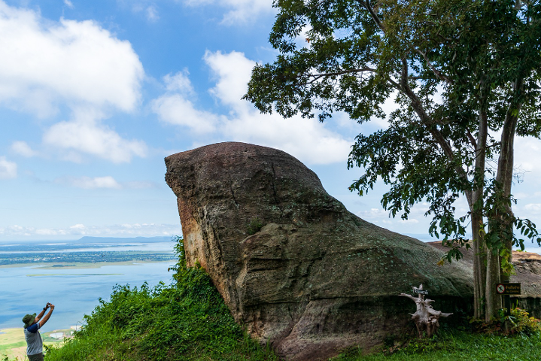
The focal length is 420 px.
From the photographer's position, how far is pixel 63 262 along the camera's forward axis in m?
47.4

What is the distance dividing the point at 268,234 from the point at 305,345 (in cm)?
308

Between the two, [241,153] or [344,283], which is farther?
[241,153]

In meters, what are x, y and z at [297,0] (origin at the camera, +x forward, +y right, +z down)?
(13.67, 0.89, -5.88)

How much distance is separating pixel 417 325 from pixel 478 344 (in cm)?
153

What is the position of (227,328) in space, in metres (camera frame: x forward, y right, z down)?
(10.86, -1.12, 3.86)

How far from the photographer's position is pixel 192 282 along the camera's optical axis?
1249 centimetres

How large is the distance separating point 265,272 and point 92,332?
5832 mm

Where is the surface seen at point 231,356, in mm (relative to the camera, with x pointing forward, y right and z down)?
(9989, -939, 4229)

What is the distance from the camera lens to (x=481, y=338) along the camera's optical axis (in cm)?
1001

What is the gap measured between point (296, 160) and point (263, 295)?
5124 mm

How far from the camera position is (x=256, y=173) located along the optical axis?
12784 millimetres

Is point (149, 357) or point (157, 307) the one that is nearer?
point (149, 357)

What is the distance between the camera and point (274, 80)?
14.2 metres

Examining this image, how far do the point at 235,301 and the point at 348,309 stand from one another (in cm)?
305

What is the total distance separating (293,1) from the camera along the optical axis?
1371 centimetres

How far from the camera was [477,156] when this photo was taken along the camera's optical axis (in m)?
11.2

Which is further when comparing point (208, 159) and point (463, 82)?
point (208, 159)

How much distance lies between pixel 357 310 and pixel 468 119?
21.0 ft

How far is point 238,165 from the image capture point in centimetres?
1297

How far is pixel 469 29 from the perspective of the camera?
9805mm
